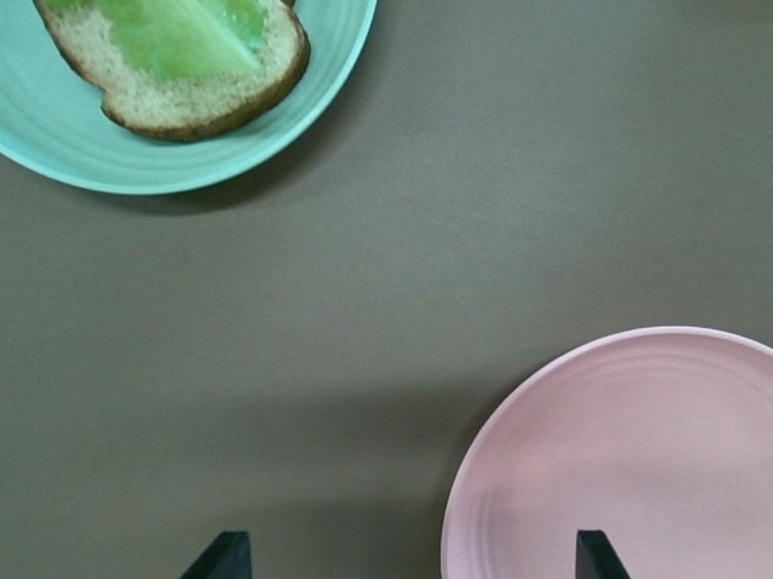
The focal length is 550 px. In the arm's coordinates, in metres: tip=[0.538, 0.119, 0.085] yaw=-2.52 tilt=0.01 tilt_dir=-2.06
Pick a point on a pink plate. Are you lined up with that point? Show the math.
Pink plate: at (690, 442)
Going straight down, the gripper lands at: (425, 450)
Gap right in the picture ≈ 0.125 m
Gap up in the picture ≈ 0.001 m
Picture right, in the arm's axes = (cos(yaw), sin(yaw)) = (cos(-2.52), sin(-2.52)) = (-0.813, -0.582)
Picture up, in the arm's axes = (-sin(yaw), cos(yaw)) = (0.582, -0.813)
Move = gap right · picture right + gap up · picture up = 0.125 · (-0.813, -0.582) + 0.001 · (0.582, -0.813) = (-0.101, -0.074) m
New position = tip + move = (0.538, 0.119) + (-0.101, -0.074) = (0.437, 0.045) m
Distance to move = √((-0.101)² + (-0.074)²) = 0.125 m
Lined up (within 0.02 m)? 0.125 ≥ 0.02, so no
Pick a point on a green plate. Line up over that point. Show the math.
Green plate: at (47, 121)
Going straight down, the gripper lands at: (425, 450)
Gap right in the picture ≈ -0.160 m
Gap up in the picture ≈ 0.151 m
Picture right, in the arm's axes = (cos(yaw), sin(yaw)) = (cos(-2.52), sin(-2.52)) = (-0.813, -0.582)
Picture up, in the arm's axes = (-sin(yaw), cos(yaw)) = (0.582, -0.813)
Move = gap right · picture right + gap up · picture up = -0.160 · (-0.813, -0.582) + 0.151 · (0.582, -0.813) = (0.218, -0.030) m
New position = tip + move = (0.538, 0.119) + (0.218, -0.030) = (0.756, 0.089) m
Distance to move = √(0.218² + (-0.030)²) = 0.220 m
Lined up to begin with (within 0.02 m)? 0.220 ≥ 0.02, so no
